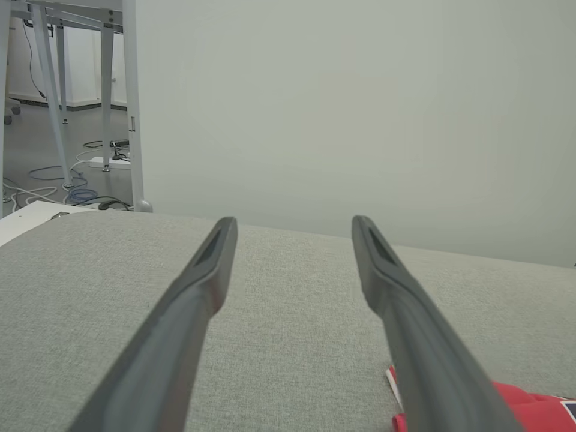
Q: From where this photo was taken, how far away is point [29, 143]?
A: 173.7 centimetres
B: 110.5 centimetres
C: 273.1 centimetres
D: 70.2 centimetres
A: A
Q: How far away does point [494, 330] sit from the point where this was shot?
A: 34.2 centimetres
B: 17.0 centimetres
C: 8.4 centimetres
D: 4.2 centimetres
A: A
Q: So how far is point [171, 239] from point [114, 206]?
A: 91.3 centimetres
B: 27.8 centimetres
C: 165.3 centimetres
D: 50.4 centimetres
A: A
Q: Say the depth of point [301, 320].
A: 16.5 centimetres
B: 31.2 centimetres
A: B
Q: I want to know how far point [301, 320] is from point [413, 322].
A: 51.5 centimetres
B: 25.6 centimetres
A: B
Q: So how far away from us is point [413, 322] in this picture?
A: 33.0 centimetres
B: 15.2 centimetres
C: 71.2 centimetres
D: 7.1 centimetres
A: D
